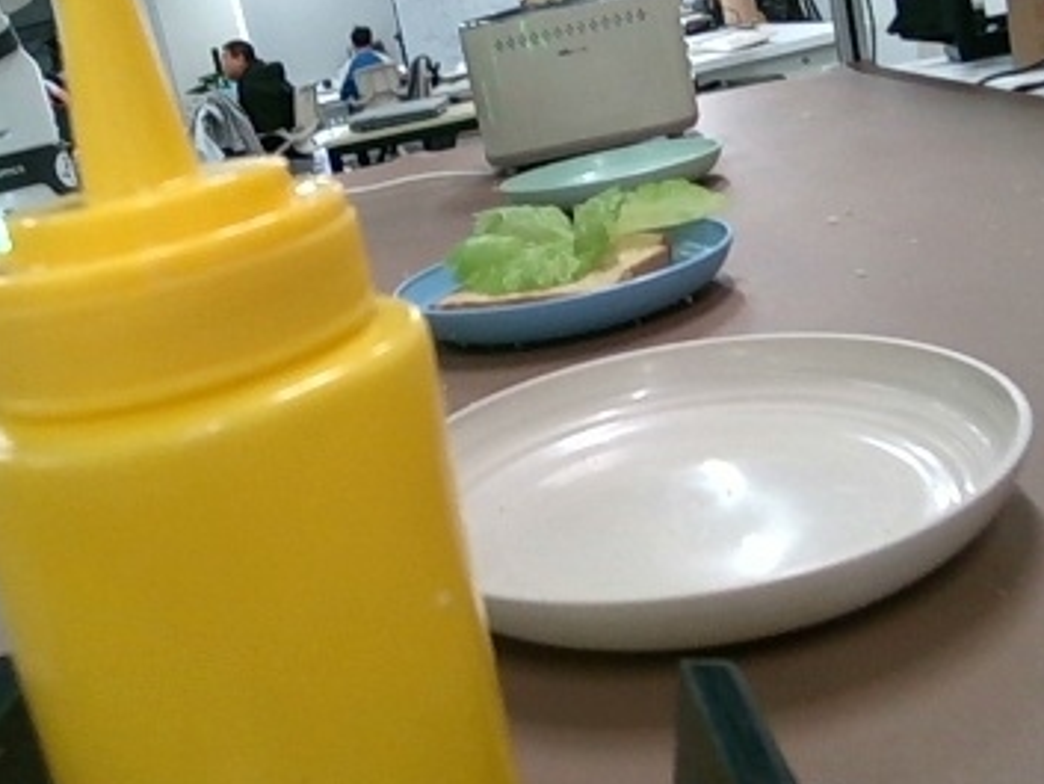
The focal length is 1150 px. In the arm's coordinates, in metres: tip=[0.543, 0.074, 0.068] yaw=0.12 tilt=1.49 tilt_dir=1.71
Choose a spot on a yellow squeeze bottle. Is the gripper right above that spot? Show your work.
Yellow squeeze bottle: pixel (202, 463)
Going straight down, the gripper lands: below the image
Offset right in the image ≈ 0.003 m
Offset up in the image ≈ -0.064 m, after correcting for the viewing angle (in raw pixels, the point is above the landing spot)
Image right, in the arm's axes = (cos(yaw), sin(yaw)) = (cos(0.12), sin(0.12)) = (0.993, 0.120)
Image up, in the arm's axes = (-sin(yaw), cos(yaw)) = (-0.120, 0.993)
Move = offset right × image right + offset up × image up = 0.003 × (0.993, 0.120) + (-0.064) × (-0.120, 0.993) = (0.011, -0.063) m
New position = tip + move = (0.543, 0.074) + (0.011, -0.063) = (0.554, 0.011) m
Distance to move = √(0.011² + (-0.063)²) = 0.064 m
Lined up (within 0.02 m)? 0.064 ≥ 0.02, so no
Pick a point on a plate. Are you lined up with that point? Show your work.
Plate: pixel (702, 492)
Going straight down, the gripper lands: below the image
Offset right in the image ≈ 0.080 m
Offset up in the image ≈ 0.195 m
Image right, in the arm's axes = (cos(yaw), sin(yaw)) = (cos(0.12), sin(0.12)) = (0.993, 0.120)
Image up, in the arm's axes = (-sin(yaw), cos(yaw)) = (-0.120, 0.993)
Move = offset right × image right + offset up × image up = 0.080 × (0.993, 0.120) + 0.195 × (-0.120, 0.993) = (0.056, 0.203) m
New position = tip + move = (0.543, 0.074) + (0.056, 0.203) = (0.599, 0.277) m
Distance to move = √(0.056² + 0.203²) = 0.211 m
Lined up (within 0.02 m)? 0.211 ≥ 0.02, so no
